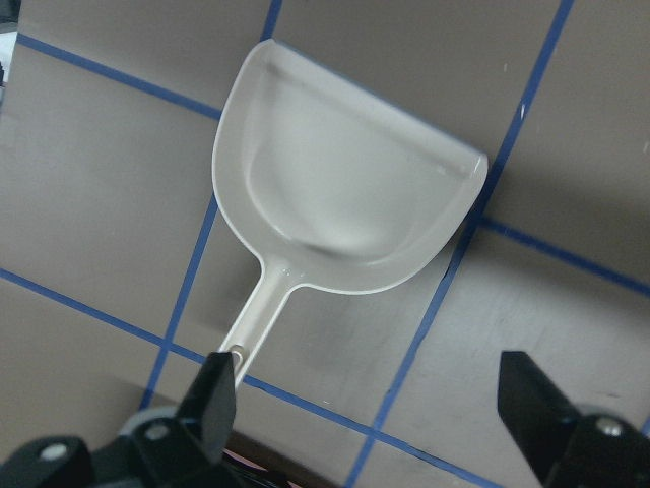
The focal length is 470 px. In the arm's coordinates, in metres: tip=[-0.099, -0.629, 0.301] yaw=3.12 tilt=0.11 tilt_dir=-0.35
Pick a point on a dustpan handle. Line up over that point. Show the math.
Dustpan handle: at (251, 327)
Where the gripper would land: (385, 230)
Gap right in the image ≈ -0.110 m
Gap up in the image ≈ -0.069 m
Image right, in the arm's axes = (cos(yaw), sin(yaw)) = (cos(3.12), sin(3.12)) = (-1.000, 0.022)
Image up, in the arm's axes = (-sin(yaw), cos(yaw)) = (-0.022, -1.000)
Move = gap right × image right + gap up × image up = -0.110 × (-1.000, 0.022) + (-0.069) × (-0.022, -1.000) = (0.112, 0.067) m
Goal = tip + move = (-0.099, -0.629) + (0.112, 0.067) = (0.013, -0.562) m
Distance to move = √(0.112² + 0.067²) = 0.131 m
Lined up before moving (within 0.02 m)? 0.131 ≥ 0.02, so no
